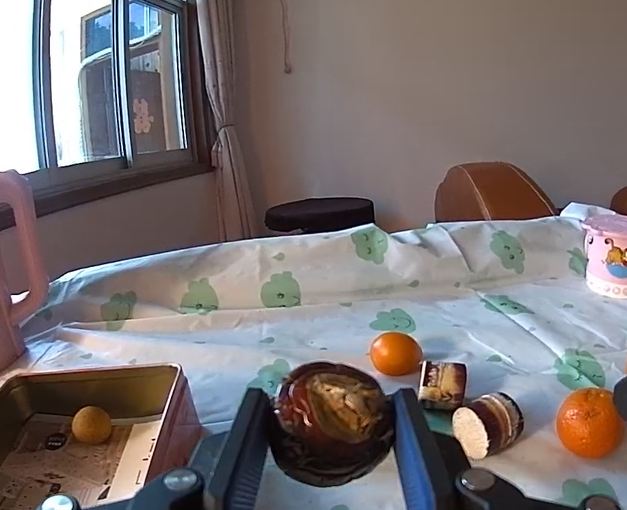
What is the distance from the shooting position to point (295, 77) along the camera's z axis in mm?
2505

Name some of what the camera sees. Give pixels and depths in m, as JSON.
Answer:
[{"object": "dark brown wrinkled fruit", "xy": [331, 419], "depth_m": 0.100}, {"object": "pink cartoon cup", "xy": [619, 258], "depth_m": 0.384}, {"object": "open metal tin", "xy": [89, 376], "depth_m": 0.253}]

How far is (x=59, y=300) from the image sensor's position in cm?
44.2

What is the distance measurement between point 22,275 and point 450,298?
1.270 meters

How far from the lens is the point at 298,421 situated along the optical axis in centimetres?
10.1

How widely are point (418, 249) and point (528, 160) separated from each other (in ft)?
7.469

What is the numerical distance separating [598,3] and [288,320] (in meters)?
2.984

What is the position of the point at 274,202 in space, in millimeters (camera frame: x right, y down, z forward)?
(-256, -343, 2731)

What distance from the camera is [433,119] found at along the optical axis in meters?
2.390

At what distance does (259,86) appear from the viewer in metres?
2.562

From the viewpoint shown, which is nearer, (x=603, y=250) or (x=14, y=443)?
(x=14, y=443)

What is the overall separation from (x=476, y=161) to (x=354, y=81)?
2.935 ft

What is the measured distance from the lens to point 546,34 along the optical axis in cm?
207.2

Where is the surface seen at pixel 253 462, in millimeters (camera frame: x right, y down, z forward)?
(-15, 48, 89)

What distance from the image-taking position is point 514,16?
2091 mm

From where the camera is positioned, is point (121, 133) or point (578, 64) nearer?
point (121, 133)

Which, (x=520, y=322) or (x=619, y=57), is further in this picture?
(x=619, y=57)

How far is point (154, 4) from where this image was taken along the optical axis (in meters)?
1.859
